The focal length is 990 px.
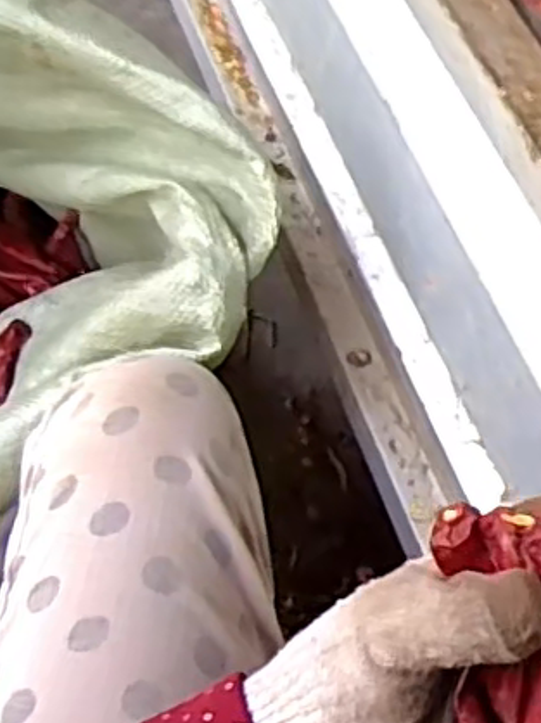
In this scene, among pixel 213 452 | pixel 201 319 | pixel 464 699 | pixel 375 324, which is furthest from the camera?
pixel 375 324

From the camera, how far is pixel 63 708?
451 millimetres

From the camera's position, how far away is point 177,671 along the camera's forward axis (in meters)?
0.464

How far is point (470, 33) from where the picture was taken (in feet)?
1.563

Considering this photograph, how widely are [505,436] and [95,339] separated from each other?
11.22 inches

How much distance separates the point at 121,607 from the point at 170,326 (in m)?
0.214

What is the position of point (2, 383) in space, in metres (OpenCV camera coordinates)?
(-0.211, 0.017, 0.790)

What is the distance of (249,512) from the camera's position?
0.535 m

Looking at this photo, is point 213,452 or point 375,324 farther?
point 375,324

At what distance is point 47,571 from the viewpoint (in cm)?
49.7

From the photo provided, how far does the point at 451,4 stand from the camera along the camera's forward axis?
1.598 feet

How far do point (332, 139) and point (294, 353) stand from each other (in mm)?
426

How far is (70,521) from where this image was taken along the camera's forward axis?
19.74 inches

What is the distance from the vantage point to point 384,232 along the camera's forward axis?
2.145ft

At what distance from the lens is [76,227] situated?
0.910m

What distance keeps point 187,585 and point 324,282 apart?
332mm

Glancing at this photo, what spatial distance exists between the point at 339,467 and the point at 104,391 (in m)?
0.556

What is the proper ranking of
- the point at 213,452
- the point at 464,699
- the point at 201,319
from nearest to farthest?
the point at 464,699 < the point at 213,452 < the point at 201,319

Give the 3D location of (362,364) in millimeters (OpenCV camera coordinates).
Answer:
(65, 2, 702)

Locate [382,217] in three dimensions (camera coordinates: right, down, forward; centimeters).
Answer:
(7.4, -9.5, 65.2)

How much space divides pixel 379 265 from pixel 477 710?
1.273 feet

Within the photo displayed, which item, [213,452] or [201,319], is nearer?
[213,452]
